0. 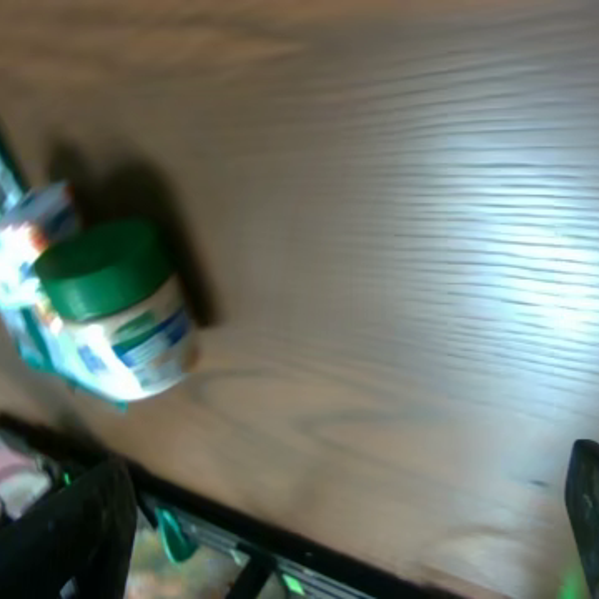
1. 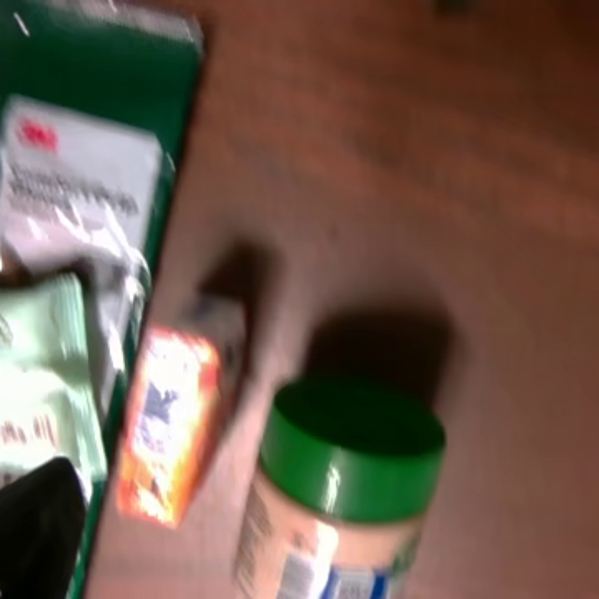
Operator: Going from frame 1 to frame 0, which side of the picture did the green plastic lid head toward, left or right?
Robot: left
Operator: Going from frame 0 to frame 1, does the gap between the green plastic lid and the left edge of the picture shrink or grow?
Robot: grow
